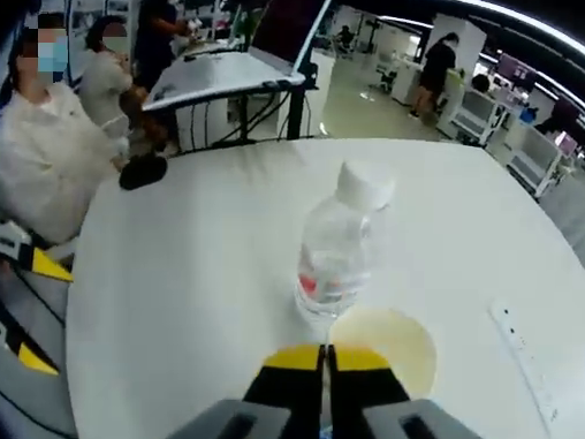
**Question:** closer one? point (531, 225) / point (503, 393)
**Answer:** Point (503, 393).

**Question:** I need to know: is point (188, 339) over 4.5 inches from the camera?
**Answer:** Yes.

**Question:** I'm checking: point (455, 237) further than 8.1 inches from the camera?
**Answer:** Yes.

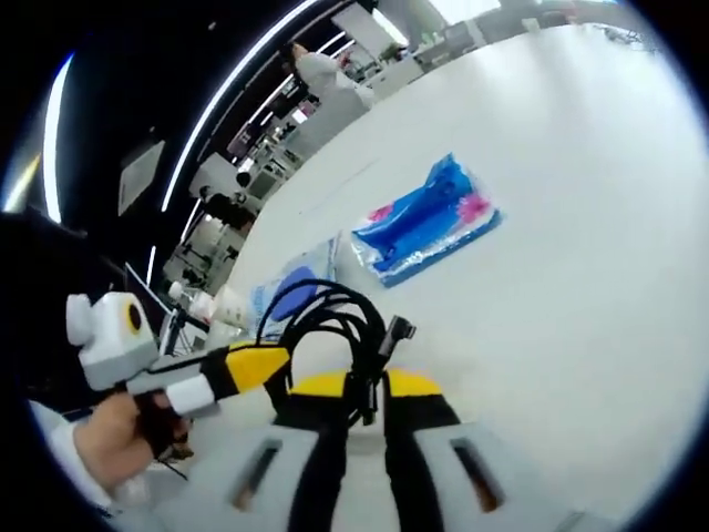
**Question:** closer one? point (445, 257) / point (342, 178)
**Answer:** Point (445, 257).

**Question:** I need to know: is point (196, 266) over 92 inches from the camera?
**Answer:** Yes.

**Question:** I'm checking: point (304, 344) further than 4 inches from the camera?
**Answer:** Yes.

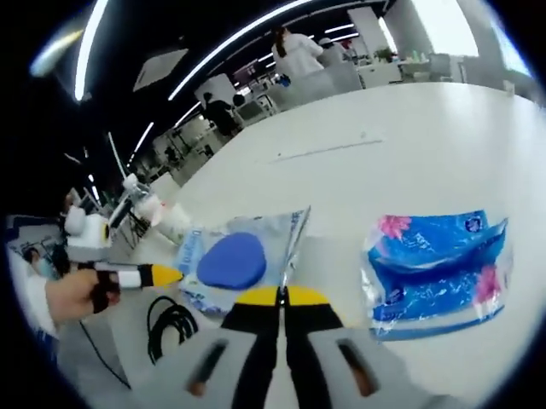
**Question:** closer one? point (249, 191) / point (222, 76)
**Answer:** Point (249, 191).

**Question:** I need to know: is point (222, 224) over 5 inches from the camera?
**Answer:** Yes.

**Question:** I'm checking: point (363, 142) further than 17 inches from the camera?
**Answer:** No.

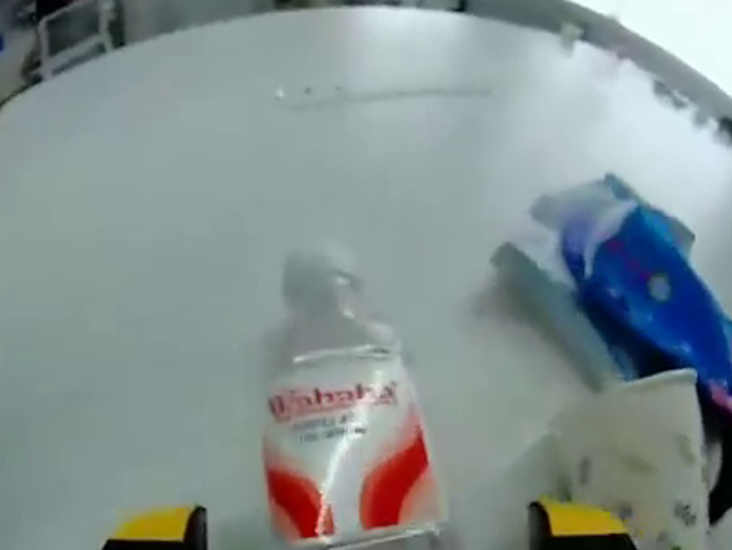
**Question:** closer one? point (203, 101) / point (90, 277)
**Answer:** Point (90, 277).

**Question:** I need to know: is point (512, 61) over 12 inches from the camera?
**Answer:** Yes.

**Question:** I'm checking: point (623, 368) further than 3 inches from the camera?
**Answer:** Yes.

